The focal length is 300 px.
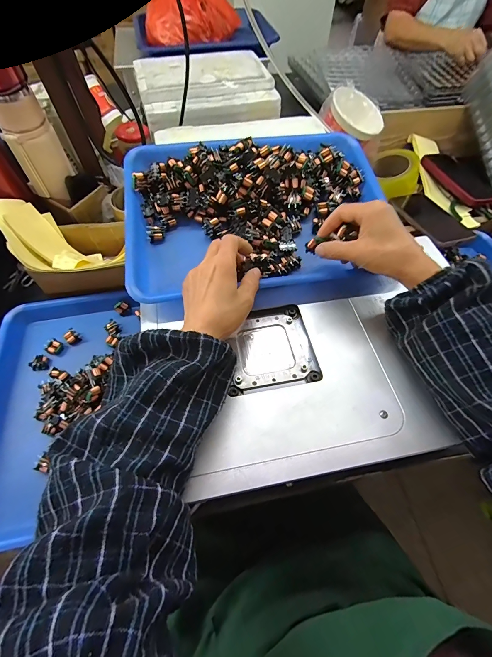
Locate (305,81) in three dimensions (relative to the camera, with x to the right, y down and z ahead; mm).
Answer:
(175, -720, 882)

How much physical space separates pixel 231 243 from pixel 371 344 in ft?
0.593

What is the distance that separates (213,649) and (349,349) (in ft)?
1.156

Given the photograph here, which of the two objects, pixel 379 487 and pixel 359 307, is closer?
pixel 359 307

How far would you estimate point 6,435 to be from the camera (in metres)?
0.406

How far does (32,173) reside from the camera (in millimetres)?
489

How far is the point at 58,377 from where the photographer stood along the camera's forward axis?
16.45 inches

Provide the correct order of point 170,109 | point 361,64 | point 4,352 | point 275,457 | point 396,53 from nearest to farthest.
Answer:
point 275,457 < point 4,352 < point 170,109 < point 361,64 < point 396,53

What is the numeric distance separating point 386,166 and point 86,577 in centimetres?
79.5

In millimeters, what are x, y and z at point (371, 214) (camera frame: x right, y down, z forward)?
(121, -110, 291)

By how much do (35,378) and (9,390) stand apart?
3.6 centimetres

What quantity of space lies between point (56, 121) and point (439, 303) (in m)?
0.669

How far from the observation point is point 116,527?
0.178 m

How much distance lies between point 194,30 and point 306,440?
93.4 centimetres

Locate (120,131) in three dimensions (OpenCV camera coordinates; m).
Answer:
(-0.246, -0.387, 0.595)

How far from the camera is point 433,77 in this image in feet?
3.203

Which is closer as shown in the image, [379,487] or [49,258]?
[49,258]

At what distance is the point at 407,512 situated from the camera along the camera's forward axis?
3.198 feet

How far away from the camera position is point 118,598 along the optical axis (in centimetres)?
15.7

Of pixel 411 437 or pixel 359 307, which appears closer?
pixel 411 437

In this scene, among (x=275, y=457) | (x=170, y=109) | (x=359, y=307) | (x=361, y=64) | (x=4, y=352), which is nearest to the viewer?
(x=275, y=457)

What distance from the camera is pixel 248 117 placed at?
647 mm

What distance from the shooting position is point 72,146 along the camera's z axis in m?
0.568
